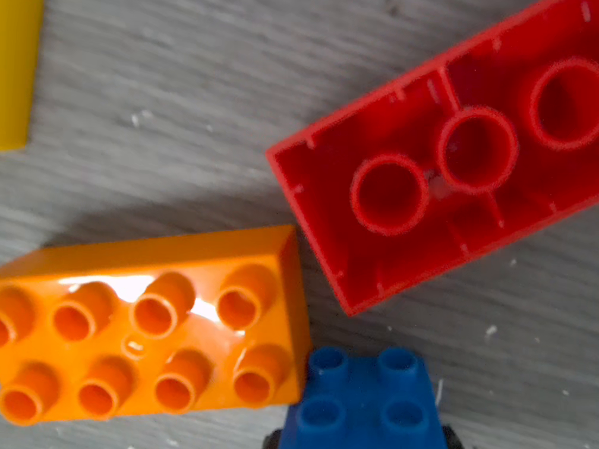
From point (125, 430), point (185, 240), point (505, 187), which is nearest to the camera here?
point (505, 187)

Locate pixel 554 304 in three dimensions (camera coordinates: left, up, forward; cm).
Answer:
(-5.9, -1.7, 8.4)

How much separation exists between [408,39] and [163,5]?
0.160ft

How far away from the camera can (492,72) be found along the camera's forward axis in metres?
0.07

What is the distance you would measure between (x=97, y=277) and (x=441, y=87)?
0.240 feet

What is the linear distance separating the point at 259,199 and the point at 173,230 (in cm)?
2.1

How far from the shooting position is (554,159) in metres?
0.07

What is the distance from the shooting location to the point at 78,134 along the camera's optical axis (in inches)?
3.77

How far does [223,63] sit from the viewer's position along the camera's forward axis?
8.5cm

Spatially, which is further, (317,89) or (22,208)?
(22,208)

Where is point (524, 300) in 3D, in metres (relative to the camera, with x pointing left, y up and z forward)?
(-0.052, -0.016, 0.085)

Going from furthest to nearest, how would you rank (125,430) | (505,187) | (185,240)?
(125,430) > (185,240) > (505,187)

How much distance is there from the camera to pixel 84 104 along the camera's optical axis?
0.307ft

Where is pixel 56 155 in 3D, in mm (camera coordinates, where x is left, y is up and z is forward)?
(52, 14, 98)

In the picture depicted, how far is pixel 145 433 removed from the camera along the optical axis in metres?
0.12

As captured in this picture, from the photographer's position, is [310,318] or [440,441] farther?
[310,318]

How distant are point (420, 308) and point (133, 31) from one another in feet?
0.27

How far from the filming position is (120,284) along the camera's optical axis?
0.282 ft

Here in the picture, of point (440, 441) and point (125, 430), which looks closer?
point (440, 441)

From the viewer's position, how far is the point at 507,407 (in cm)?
9.3

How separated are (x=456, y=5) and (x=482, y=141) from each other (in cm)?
2.6

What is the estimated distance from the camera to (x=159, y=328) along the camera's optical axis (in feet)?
0.27

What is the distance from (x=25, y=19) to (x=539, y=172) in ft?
0.34
